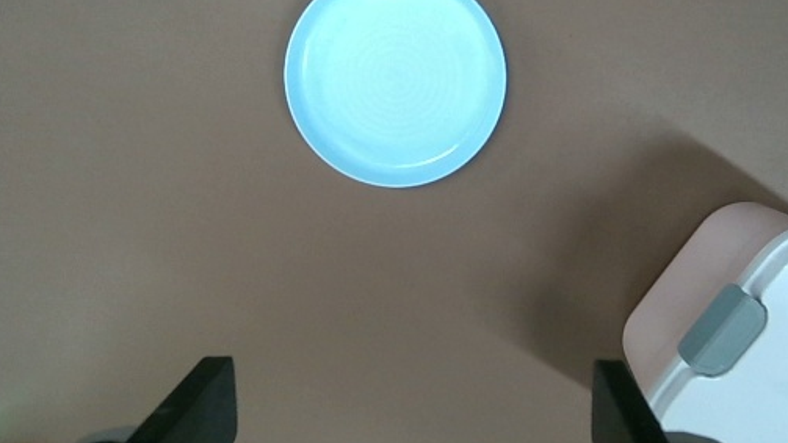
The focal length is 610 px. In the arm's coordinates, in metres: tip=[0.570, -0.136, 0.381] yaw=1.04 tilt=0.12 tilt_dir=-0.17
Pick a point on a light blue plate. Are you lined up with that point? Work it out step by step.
Light blue plate: at (395, 61)
Where the gripper would land: (420, 146)
Gap right in the image ≈ -0.018 m
Gap up in the image ≈ 0.075 m
Image right, in the arm's axes = (cos(yaw), sin(yaw)) = (cos(1.04), sin(1.04)) = (0.506, 0.862)
Image up, in the arm's axes = (-sin(yaw), cos(yaw)) = (-0.862, 0.506)
Move = gap right * image right + gap up * image up = -0.018 * (0.506, 0.862) + 0.075 * (-0.862, 0.506) = (-0.074, 0.022) m
Target = tip + move = (0.570, -0.136) + (-0.074, 0.022) = (0.496, -0.114) m
Distance to move = sqrt((-0.074)^2 + 0.022^2) = 0.077 m
Lined up (within 0.02 m)? 0.077 >= 0.02, so no
